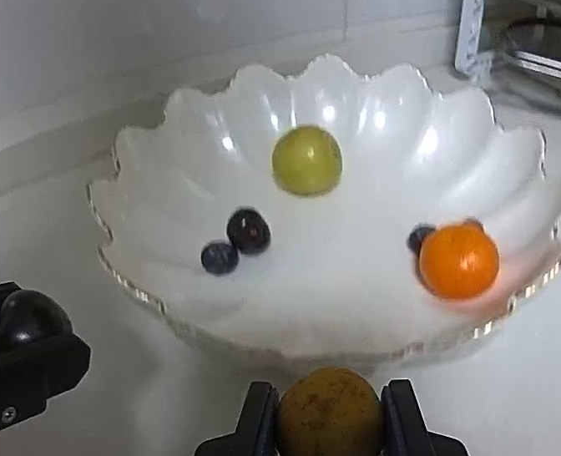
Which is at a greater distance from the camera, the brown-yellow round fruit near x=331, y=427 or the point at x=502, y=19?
the point at x=502, y=19
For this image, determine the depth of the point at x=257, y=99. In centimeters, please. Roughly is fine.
39cm
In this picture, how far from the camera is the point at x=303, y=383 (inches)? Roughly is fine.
4in
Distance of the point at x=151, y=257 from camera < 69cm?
yes
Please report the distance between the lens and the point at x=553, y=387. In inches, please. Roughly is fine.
9in
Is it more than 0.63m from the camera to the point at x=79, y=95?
no
